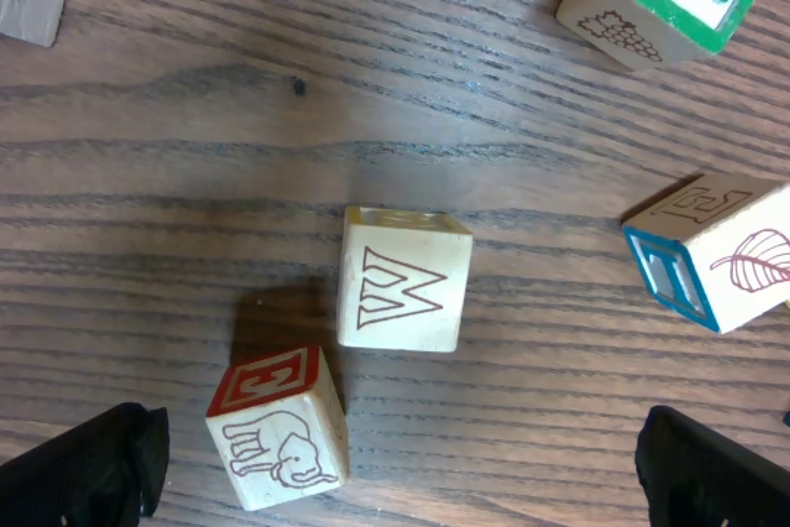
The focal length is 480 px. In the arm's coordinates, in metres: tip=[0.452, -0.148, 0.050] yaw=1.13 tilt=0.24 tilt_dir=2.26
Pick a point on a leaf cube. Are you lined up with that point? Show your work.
Leaf cube: at (720, 252)
Spot straight below the gripper: (364, 331)
Gap right in the picture ≈ 0.087 m
Gap up in the picture ≈ 0.030 m
Picture right, in the arm's axes = (cos(yaw), sin(yaw)) = (cos(1.13), sin(1.13)) = (0.427, 0.904)
Picture up, in the arm's axes = (-sin(yaw), cos(yaw)) = (-0.904, 0.427)
Move = gap right * picture right + gap up * picture up = 0.087 * (0.427, 0.904) + 0.030 * (-0.904, 0.427) = (0.010, 0.091) m
Target = tip + move = (0.452, -0.148) + (0.010, 0.091) = (0.462, -0.057) m
Length of the move = sqrt(0.010^2 + 0.091^2) = 0.092 m
Lined up (within 0.02 m)? 0.092 >= 0.02, so no
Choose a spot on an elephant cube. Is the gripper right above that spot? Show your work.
Elephant cube: at (278, 428)
Spot straight below the gripper: (364, 331)
Gap right in the picture ≈ -0.024 m
Gap up in the picture ≈ -0.013 m
Picture right, in the arm's axes = (cos(yaw), sin(yaw)) = (cos(1.13), sin(1.13)) = (0.427, 0.904)
Picture up, in the arm's axes = (-sin(yaw), cos(yaw)) = (-0.904, 0.427)
Move = gap right * picture right + gap up * picture up = -0.024 * (0.427, 0.904) + (-0.013) * (-0.904, 0.427) = (0.002, -0.027) m
Target = tip + move = (0.452, -0.148) + (0.002, -0.027) = (0.454, -0.175) m
Length of the move = sqrt(0.002^2 + (-0.027)^2) = 0.027 m
Lined up (within 0.02 m)? 0.027 >= 0.02, so no
